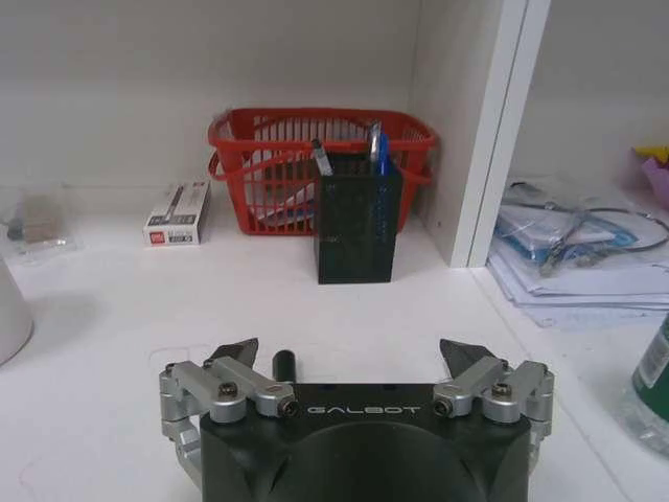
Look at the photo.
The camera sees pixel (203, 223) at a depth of 49.3 centimeters.
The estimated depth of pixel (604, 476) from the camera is 23.5 centimeters.
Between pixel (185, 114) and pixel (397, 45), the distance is 30.0 centimeters.
